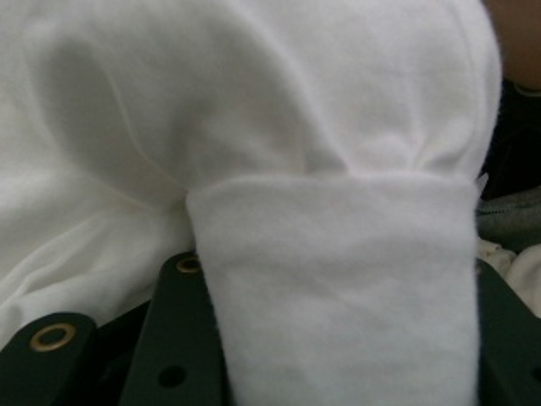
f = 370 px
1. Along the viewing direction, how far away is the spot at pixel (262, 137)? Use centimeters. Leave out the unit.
6.8
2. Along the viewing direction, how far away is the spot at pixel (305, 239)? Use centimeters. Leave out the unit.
6.1
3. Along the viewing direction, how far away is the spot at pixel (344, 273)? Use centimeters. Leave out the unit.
6.1
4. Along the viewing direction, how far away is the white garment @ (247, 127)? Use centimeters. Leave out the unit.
6.9
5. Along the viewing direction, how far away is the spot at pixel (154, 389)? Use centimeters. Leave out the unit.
5.4
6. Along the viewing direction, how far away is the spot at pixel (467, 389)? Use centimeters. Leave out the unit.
6.1
